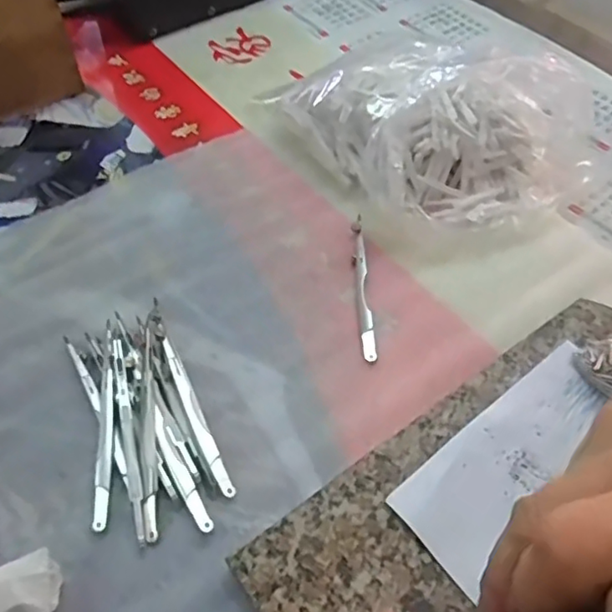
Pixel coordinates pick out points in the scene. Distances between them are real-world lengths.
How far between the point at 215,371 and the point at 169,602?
0.12m

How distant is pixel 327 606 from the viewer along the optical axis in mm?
221

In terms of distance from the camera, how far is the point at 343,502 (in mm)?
245

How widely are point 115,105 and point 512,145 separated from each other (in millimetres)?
298

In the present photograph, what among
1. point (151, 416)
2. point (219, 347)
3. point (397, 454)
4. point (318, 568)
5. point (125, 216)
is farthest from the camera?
point (125, 216)

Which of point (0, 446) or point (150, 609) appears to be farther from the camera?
point (0, 446)

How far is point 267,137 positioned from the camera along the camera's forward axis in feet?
1.41

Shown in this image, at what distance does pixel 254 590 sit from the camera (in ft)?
0.74

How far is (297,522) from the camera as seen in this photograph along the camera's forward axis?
240 millimetres

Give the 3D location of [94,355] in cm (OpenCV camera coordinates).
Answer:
(-11.4, 2.7, 31.1)

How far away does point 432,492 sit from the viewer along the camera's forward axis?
0.800ft

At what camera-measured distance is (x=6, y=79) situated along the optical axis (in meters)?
0.43

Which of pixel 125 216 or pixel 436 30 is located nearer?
pixel 125 216

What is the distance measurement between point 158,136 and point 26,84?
0.11 m

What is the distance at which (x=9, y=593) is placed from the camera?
227 millimetres

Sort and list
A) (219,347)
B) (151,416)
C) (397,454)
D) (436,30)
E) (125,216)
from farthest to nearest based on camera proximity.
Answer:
(436,30), (125,216), (219,347), (151,416), (397,454)

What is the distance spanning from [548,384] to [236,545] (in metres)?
0.17

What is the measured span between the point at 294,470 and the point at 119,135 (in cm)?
28.9

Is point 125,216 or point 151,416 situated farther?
point 125,216

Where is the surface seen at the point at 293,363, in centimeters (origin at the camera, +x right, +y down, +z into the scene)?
(-0.7, 3.2, 31.6)

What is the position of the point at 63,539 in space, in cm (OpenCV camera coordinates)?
(-11.1, 10.7, 26.3)

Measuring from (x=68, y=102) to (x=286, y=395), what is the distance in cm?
30.9

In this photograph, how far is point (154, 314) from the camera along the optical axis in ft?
1.07
